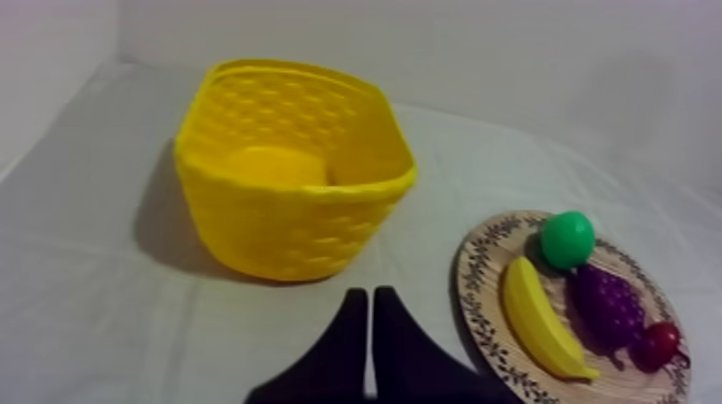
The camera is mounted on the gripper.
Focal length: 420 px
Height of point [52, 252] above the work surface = 0 cm
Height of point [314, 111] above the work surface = 6 cm
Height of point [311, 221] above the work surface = 8 cm
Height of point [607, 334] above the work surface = 3 cm
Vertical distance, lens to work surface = 28 cm
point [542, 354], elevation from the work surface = 2 cm
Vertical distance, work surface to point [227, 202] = 9 cm
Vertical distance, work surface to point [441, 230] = 0 cm
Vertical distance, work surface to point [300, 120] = 4 cm
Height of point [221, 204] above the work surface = 9 cm
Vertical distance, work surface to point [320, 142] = 2 cm
